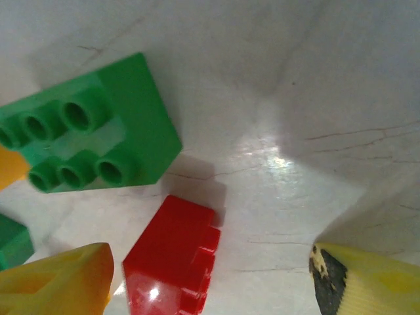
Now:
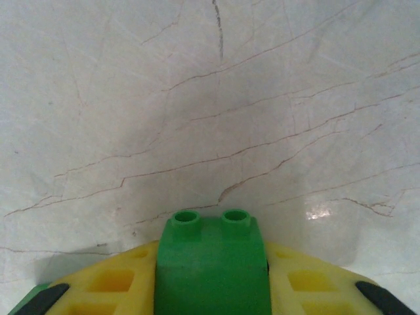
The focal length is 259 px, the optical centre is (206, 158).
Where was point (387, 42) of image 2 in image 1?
out of view
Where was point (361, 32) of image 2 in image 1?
out of view
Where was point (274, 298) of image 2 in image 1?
on the gripper
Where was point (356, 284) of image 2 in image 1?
on the gripper
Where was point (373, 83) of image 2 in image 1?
out of view
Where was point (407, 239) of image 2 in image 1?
out of view
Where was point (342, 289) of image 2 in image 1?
on the gripper
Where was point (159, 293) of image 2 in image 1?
on the gripper
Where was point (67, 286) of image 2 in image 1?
on the gripper
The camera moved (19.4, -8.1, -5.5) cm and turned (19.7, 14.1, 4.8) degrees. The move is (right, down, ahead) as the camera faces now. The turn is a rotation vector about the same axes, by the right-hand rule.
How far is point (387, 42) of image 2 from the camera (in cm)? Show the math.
Match in image 1: out of view, so can't triangulate
Depth ≈ 7.4 cm
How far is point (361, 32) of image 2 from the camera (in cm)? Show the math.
Match in image 1: out of view, so can't triangulate
Depth ≈ 7.3 cm
